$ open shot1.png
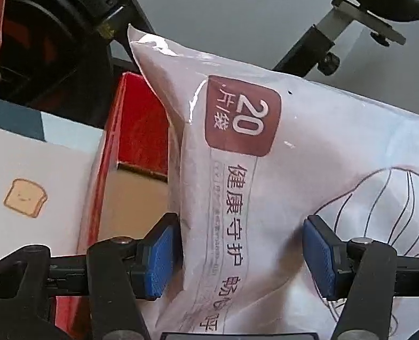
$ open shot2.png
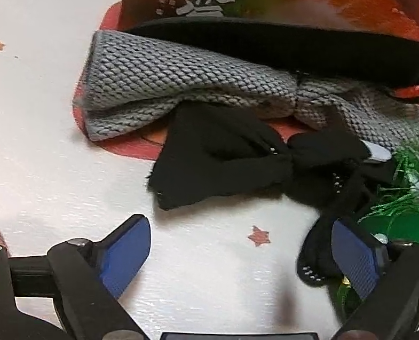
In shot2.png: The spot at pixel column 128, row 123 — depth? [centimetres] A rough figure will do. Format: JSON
{"result_cm": 22}
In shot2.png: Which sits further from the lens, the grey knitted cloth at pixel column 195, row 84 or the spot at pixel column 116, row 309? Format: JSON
{"result": "grey knitted cloth at pixel column 195, row 84"}
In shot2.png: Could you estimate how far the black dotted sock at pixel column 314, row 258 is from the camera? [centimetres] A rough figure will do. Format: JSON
{"result_cm": 21}
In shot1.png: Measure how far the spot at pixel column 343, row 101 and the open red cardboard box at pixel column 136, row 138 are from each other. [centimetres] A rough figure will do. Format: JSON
{"result_cm": 32}
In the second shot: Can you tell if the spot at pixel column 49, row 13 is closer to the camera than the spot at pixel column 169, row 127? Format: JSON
{"result": false}
